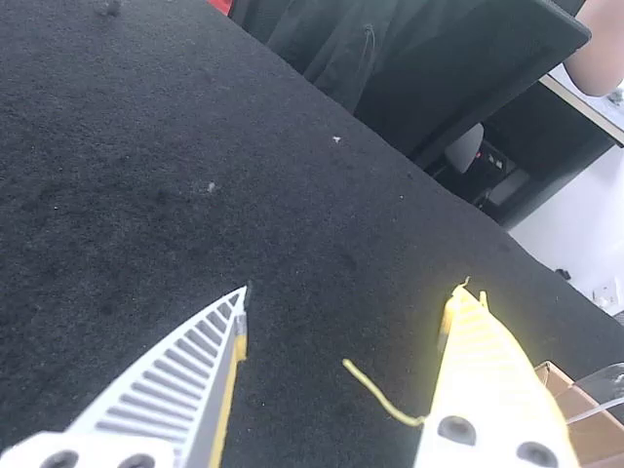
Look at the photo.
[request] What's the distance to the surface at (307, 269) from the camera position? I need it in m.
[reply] 0.264 metres
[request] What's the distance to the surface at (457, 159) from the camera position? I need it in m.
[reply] 0.809 metres
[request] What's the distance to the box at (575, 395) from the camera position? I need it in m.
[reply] 0.207 metres
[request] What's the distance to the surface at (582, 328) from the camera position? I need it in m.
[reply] 0.370 metres
